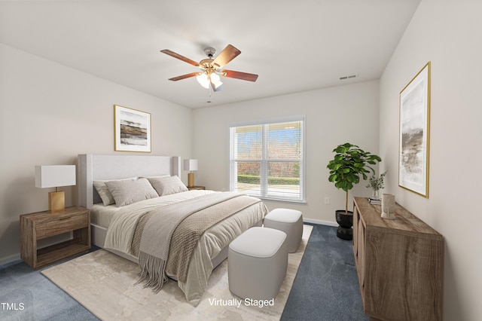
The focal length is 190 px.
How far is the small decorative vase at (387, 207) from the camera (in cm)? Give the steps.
Edges: (388, 193), (387, 219)
True span ≈ 21.5 cm
Span in the image = √((388 − 387)² + (219 − 193)²) = 26 px
Distance = focal length × true span ÷ span in the image = 190 × 21.5 ÷ 26 = 157.1 cm
